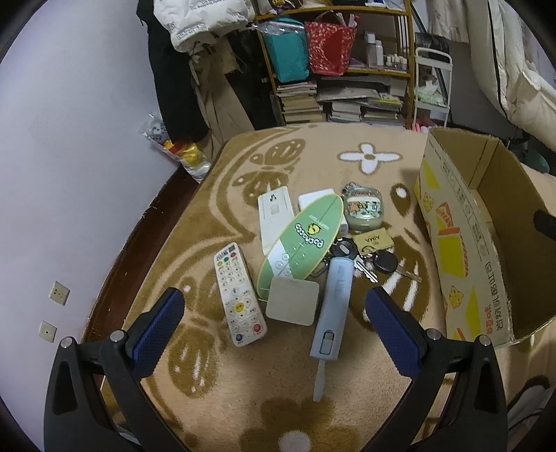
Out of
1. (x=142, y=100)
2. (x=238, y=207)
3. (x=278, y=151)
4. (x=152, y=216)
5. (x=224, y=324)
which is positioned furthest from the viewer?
(x=152, y=216)

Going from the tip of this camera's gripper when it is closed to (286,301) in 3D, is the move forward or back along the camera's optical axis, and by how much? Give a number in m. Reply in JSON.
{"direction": "forward", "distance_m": 0.081}

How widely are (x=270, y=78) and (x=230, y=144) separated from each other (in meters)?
0.595

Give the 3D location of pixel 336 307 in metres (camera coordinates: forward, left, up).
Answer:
(0.197, -0.062, -0.081)

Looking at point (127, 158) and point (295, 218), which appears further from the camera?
point (127, 158)

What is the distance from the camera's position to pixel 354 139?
39.3 cm

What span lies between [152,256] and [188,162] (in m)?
0.527

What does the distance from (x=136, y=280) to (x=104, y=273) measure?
0.180m

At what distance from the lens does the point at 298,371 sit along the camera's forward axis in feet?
0.603

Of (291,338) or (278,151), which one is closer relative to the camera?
(291,338)

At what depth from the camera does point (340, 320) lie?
19.0 cm

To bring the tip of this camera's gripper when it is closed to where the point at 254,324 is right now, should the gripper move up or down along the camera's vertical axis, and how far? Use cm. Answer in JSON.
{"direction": "down", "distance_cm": 6.6}

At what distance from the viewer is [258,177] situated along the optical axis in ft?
1.298

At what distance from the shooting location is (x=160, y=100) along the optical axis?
0.756 meters

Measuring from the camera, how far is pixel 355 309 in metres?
0.211

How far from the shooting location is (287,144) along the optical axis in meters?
0.446

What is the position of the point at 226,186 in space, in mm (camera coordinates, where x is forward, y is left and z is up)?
(407, 95, 79)

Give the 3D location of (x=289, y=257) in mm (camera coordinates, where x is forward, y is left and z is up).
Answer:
(245, -17, -35)

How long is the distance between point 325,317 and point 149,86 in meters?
1.253

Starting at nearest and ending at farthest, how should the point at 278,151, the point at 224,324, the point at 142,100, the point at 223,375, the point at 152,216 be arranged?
the point at 223,375 < the point at 224,324 < the point at 278,151 < the point at 142,100 < the point at 152,216

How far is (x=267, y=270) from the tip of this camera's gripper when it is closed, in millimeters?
122

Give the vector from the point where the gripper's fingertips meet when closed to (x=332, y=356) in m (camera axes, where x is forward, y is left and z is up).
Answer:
(0.041, -0.054, -0.088)

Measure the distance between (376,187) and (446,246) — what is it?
5.73 inches

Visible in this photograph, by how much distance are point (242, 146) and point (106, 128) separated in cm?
76.9

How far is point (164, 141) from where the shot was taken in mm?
898

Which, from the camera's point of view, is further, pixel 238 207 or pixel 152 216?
pixel 152 216

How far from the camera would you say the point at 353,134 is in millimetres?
410
